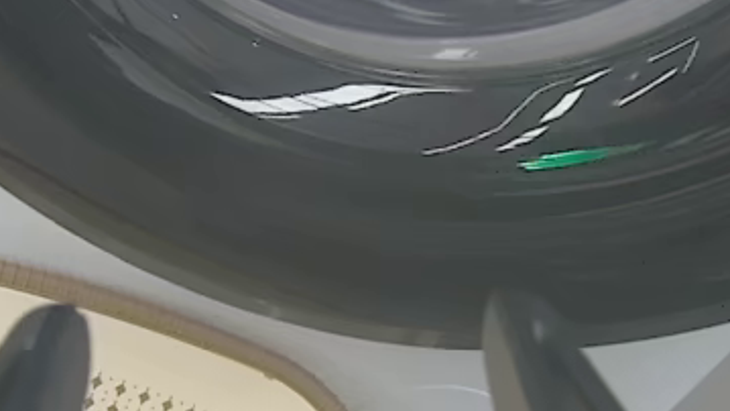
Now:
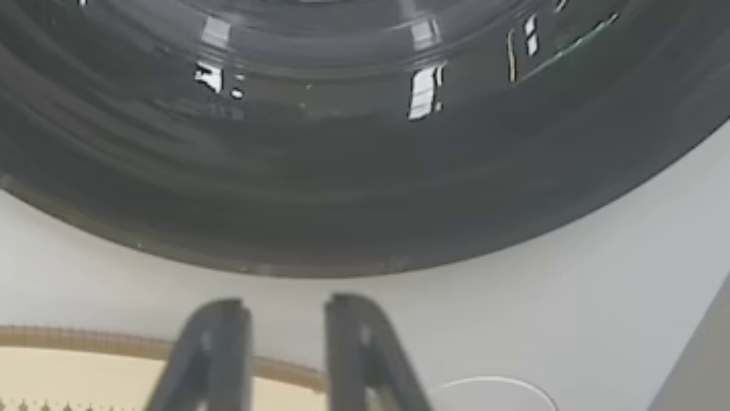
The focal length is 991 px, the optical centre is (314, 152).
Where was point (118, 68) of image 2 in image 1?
out of view
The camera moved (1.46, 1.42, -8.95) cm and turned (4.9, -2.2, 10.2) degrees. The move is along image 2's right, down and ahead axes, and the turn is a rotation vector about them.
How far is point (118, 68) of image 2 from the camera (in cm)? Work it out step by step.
Match in image 1: out of view, so can't triangulate
Depth by eye: about 43.7 cm
